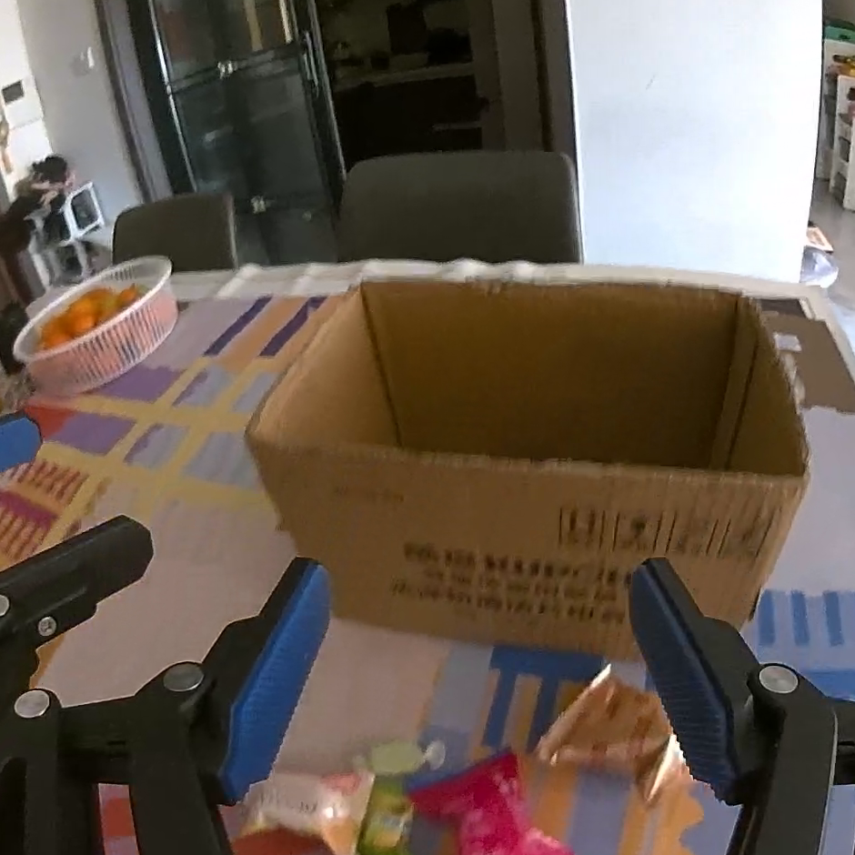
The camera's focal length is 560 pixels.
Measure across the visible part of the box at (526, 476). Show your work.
Actual size: about 19.6 cm
Endpoints: (523, 644), (530, 284)
Size in the image = sqrt((530 - 523)^2 + (644 - 284)^2) = 360 px
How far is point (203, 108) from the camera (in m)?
1.553
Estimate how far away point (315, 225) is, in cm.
176.5
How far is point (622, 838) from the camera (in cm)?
20.4
